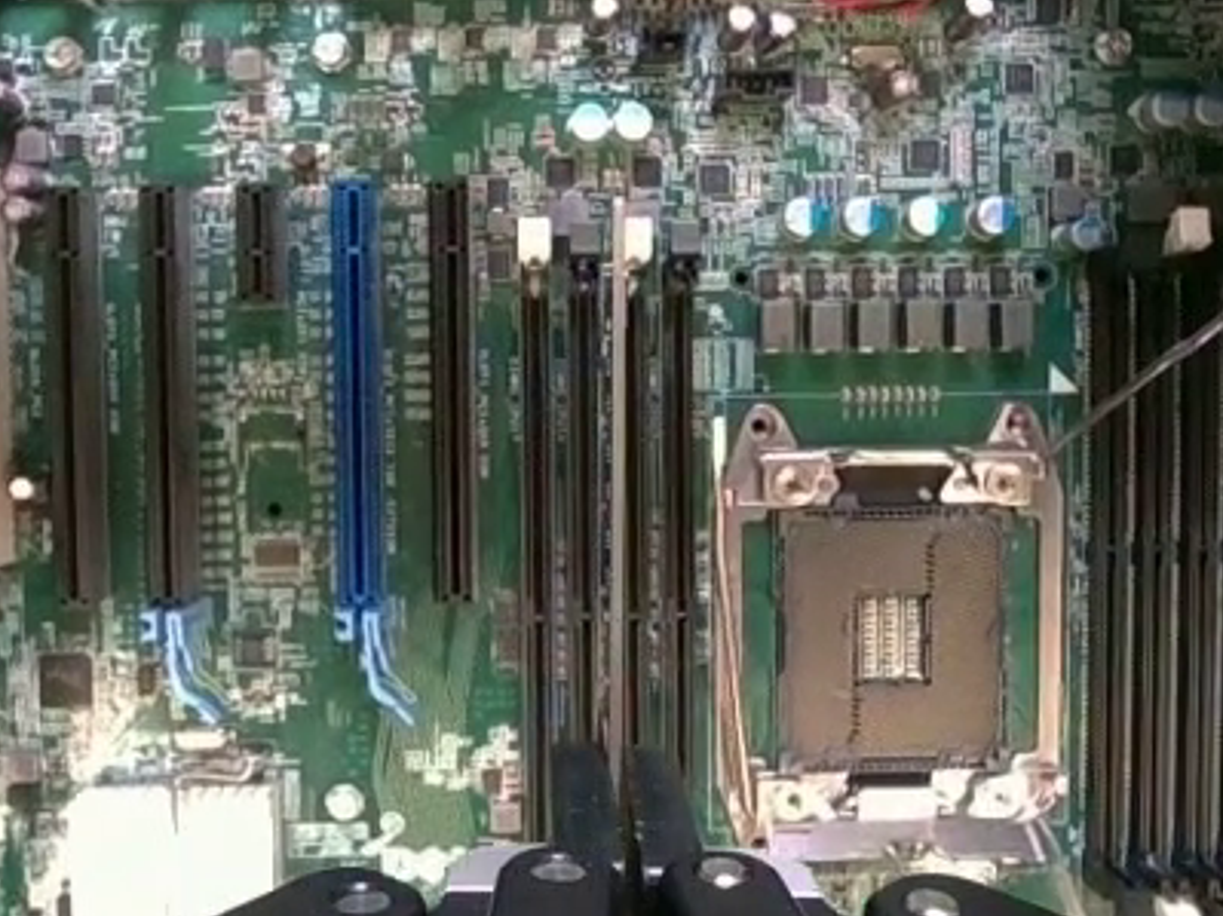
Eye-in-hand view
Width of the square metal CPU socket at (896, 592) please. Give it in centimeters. 4.8 cm
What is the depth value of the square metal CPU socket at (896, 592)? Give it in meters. 0.263 m
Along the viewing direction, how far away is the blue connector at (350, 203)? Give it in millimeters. 252 mm
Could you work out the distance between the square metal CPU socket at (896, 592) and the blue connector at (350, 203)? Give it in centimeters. 14.4 cm
